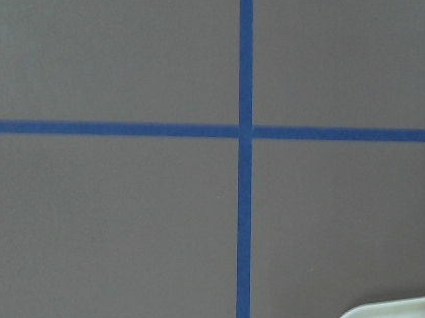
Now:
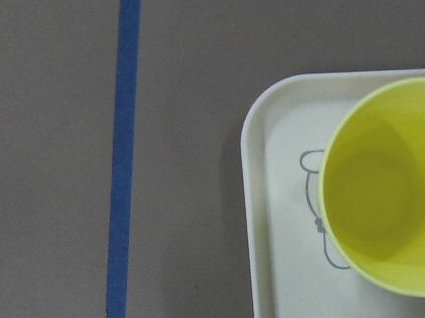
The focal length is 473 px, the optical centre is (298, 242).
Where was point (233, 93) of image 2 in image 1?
[316, 313]
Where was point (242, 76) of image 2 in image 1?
[321, 301]
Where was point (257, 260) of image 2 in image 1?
out of view
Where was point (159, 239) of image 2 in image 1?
out of view
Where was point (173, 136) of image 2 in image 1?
out of view
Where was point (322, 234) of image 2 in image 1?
out of view
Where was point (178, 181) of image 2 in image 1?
out of view
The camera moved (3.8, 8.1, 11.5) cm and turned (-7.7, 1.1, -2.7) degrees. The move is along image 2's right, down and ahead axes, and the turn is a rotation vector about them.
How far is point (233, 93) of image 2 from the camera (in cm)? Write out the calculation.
Match in image 1: (316, 313)
Lens distortion: small
Corrected for the turn = (316, 313) rotated by (7.7, -1.1, 2.7) degrees = (305, 249)
Disparity in y = 249 - 93 = 156 px
Pixels from centre = 249 - 242 = 7 px
Depth = (focal length · move down - pixels from centre · move ahead) / disparity = (473 · 8.1 - 7 · 11.5) / 156 = (3831.3 - 80.5) / 156 = 3750.8 / 156 = 24.0 cm
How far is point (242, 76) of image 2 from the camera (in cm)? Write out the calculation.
Match in image 1: (321, 301)
Lens distortion: small
Corrected for the turn = (321, 301) rotated by (7.7, -1.1, 2.7) degrees = (310, 238)
Disparity in y = 238 - 76 = 162 px
Pixels from centre = 238 - 242 = -4 px
Depth = (focal length · move down - pixels from centre · move ahead) / disparity = (473 · 8.1 - (-4) · 11.5) / 162 = (3831.3 - (-46)) / 162 = 3877.3 / 162 = 23.9 cm
